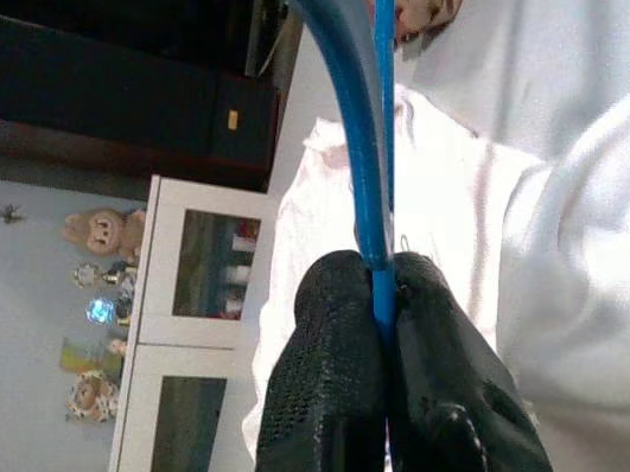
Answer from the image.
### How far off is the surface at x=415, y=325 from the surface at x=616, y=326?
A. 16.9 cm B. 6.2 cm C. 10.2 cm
B

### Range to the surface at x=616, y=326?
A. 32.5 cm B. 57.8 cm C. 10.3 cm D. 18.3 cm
C

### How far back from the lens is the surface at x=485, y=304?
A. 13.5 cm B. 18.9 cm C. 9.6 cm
B

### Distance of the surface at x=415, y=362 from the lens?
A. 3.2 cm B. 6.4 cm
B

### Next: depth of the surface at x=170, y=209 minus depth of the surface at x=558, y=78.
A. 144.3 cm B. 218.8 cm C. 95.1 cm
C

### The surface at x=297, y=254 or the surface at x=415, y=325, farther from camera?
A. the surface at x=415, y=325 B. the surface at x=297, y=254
B

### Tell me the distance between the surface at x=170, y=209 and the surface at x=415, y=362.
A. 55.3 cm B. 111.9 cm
B

